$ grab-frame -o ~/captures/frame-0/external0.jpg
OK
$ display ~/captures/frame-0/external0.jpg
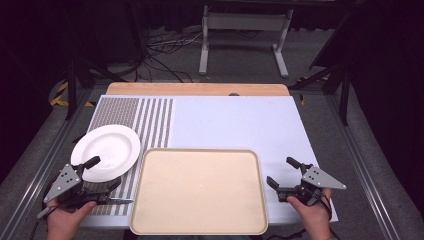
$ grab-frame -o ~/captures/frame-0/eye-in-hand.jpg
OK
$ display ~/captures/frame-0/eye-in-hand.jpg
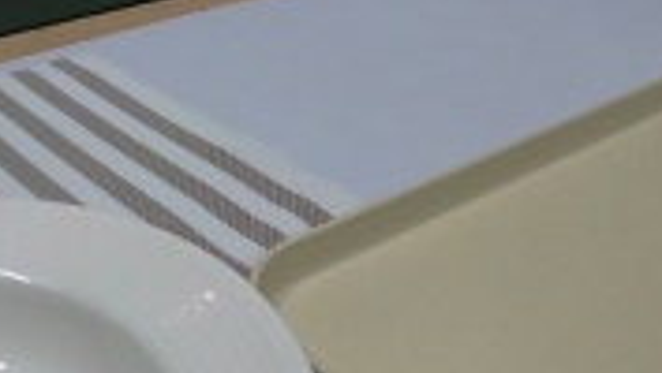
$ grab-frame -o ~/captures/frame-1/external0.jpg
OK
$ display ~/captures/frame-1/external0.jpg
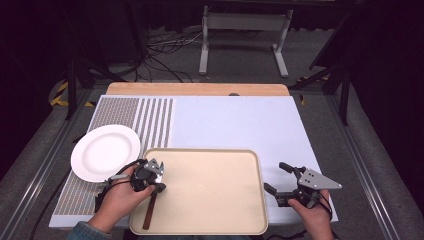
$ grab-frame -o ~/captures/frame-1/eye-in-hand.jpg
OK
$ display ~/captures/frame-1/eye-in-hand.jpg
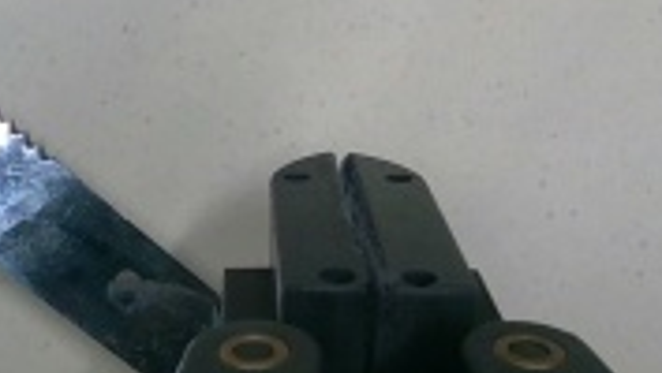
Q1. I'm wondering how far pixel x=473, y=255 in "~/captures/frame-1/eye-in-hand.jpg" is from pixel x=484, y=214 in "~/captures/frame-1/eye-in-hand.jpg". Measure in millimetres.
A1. 6 mm

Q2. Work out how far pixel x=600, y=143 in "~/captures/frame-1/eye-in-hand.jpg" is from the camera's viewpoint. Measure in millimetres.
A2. 119 mm

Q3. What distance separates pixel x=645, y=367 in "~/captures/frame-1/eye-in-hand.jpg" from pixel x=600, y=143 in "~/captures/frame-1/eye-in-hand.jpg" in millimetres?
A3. 32 mm

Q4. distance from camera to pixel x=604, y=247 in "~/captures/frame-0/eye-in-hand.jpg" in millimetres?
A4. 282 mm

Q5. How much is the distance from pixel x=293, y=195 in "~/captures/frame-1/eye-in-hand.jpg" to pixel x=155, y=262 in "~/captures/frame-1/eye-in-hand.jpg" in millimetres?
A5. 22 mm

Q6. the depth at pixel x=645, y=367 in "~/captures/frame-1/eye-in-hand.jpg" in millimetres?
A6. 113 mm

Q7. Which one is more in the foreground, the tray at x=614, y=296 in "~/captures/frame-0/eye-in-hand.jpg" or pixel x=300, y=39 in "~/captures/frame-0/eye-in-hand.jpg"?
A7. the tray at x=614, y=296 in "~/captures/frame-0/eye-in-hand.jpg"

